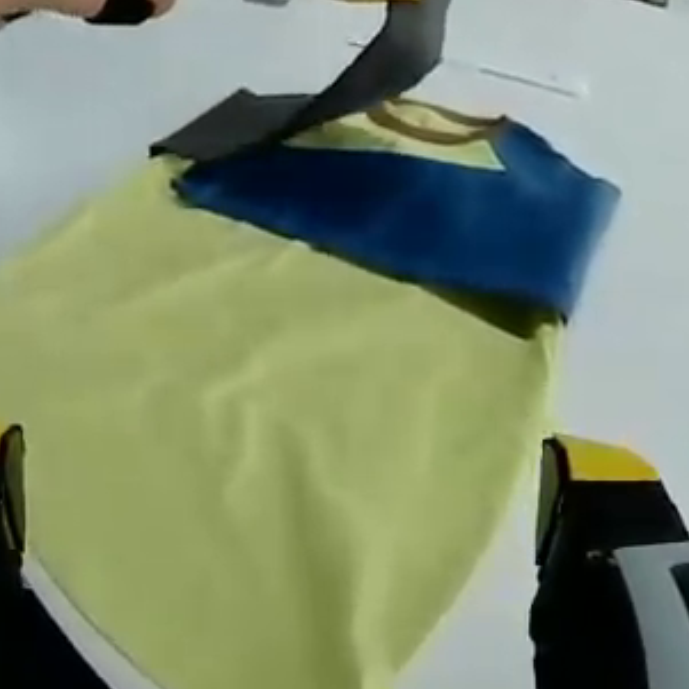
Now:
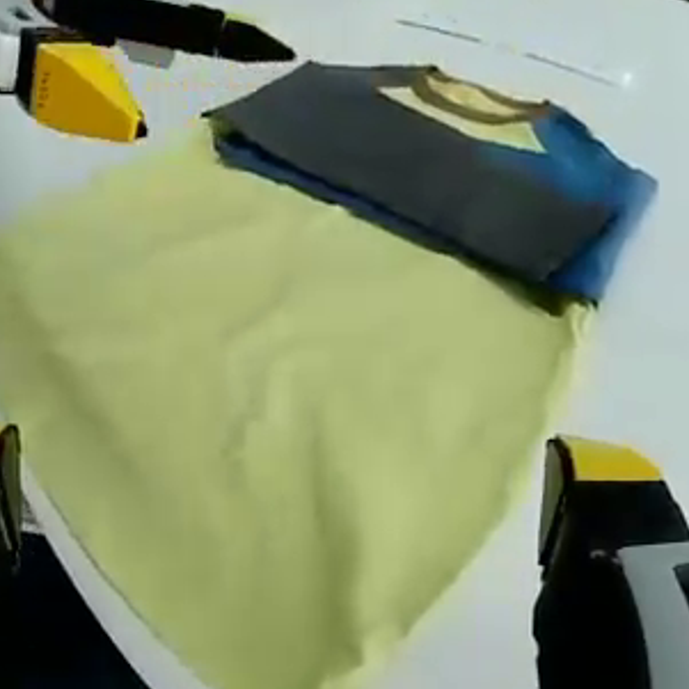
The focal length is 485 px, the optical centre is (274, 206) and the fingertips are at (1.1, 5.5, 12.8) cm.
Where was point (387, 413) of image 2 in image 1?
[367, 444]
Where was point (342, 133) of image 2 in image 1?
[297, 165]
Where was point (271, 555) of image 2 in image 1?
[261, 592]
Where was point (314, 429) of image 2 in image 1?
[294, 464]
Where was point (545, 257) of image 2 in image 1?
[512, 277]
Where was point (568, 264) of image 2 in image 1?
[536, 282]
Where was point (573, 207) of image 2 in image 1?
[537, 223]
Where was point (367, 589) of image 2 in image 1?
[360, 623]
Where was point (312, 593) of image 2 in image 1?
[305, 629]
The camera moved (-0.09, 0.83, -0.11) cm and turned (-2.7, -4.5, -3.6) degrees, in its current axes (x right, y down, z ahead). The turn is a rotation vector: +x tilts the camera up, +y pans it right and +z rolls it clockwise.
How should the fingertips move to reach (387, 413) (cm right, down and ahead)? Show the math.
Same point in image 1: (367, 444)
Lens distortion: too large to triangulate
Depth by eye ≈ 19.0 cm
Right of the camera ≈ 4.8 cm
Down from the camera ≈ 8.8 cm
Offset = (right, down, depth) - fingertips = (4.8, 8.8, 19.0) - (1.1, 5.5, 12.8) = (3.7, 3.3, 6.2) cm
Would closing now pinch that exact spot? no
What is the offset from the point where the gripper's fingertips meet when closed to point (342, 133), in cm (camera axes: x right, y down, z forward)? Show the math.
Same point in image 1: (297, 165)
Lens distortion: too large to triangulate
Depth by eye ≈ 35.6 cm
Right of the camera = (x - centre x) × depth / focal length = (342 - 274) × 35.6 / 485 = 5.0 cm
Down from the camera = (y - centre y) × depth / focal length = (133 - 206) × 35.6 / 485 = -5.4 cm
Offset = (right, down, depth) - fingertips = (5.0, -5.4, 35.6) - (1.1, 5.5, 12.8) = (3.9, -10.9, 22.8) cm
Would closing now pinch that exact spot? no
